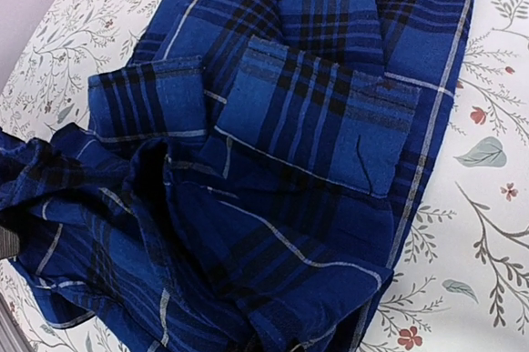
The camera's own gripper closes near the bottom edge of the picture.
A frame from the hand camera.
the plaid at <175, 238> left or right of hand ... left
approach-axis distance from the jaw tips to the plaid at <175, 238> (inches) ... 1.7
